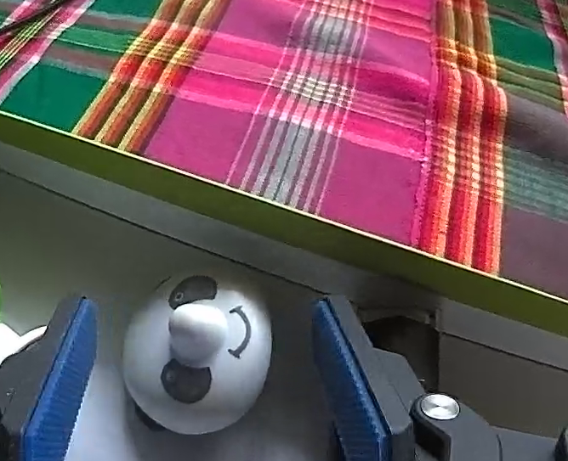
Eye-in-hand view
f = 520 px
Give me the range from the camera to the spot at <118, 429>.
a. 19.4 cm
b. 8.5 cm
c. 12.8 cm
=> c. 12.8 cm
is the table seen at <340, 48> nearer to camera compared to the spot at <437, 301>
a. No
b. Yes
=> a. No
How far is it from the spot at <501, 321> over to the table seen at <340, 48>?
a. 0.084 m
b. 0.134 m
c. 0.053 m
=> b. 0.134 m
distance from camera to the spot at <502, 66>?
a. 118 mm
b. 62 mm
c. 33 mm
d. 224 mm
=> d. 224 mm
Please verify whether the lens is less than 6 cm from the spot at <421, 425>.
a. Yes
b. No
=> b. No
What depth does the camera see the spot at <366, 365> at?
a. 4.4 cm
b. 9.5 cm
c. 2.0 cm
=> b. 9.5 cm
